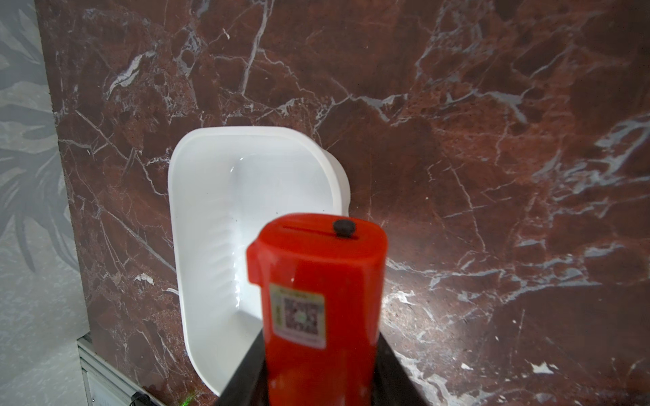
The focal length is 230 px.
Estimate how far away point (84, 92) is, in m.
0.346
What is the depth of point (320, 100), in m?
0.205
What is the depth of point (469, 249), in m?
0.178
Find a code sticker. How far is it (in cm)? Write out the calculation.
Position in the image: (296, 306)
Edge pixels: (271, 310), (325, 322)
Span in the image = √((325 − 271)² + (322 − 310)²) = 55 px
Real span ≈ 1.4 cm
Distance = focal length × real span / span in the image = 230 × 1.4 / 55 = 5.9 cm
